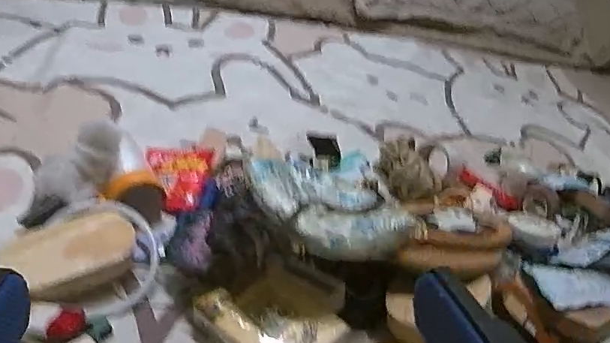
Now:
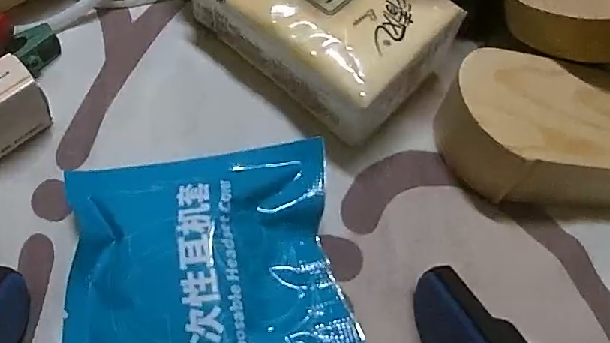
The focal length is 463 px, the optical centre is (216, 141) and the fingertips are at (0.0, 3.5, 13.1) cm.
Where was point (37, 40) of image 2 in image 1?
[100, 326]
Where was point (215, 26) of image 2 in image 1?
[206, 331]
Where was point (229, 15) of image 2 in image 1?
[215, 329]
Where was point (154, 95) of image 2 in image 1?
out of view
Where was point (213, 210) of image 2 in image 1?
out of view
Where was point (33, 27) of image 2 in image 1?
[95, 315]
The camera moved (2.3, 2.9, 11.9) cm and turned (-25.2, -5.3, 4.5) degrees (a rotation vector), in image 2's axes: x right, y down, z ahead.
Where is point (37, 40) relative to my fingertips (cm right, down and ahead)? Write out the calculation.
Match in image 1: (100, 326)
Lens distortion: significant, but it mostly cancels in the depth
With the camera's turn undone = (100, 326) rotated by (25.2, 5.3, -4.5) degrees = (158, 118)
Parallax in x = 158 - 37 = 121 px
Pixels from centre = 158 - 216 = -58 px
Depth = (focal length * move right - pixels from centre * move ahead) / parallax = (463 * 2.3 - (-58) * 11.9) / 121 = (1064.9 - (-690.2)) / 121 = 1755.1 / 121 = 14.5 cm
Right of the camera ~ -6.0 cm
Down from the camera ~ -3.4 cm
Offset = (right, down, depth) - fingertips = (-6.0, -3.4, 14.5) - (0.0, 3.5, 13.1) = (-6.0, -6.9, 1.4) cm
Between the fingers? no
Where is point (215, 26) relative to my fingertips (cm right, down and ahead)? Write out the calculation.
Match in image 1: (206, 331)
Lens distortion: too large to triangulate
Depth by eye ~ 15.0 cm
Right of the camera = (x - centre x) * depth / focal length = (215 - 216) * 15.0 / 463 = 0.0 cm
Down from the camera = (y - centre y) * depth / focal length = (26 - 141) * 15.0 / 463 = -3.7 cm
Offset = (right, down, depth) - fingertips = (0.0, -3.7, 15.0) - (0.0, 3.5, 13.1) = (0.0, -7.2, 1.9) cm
Between the fingers? no
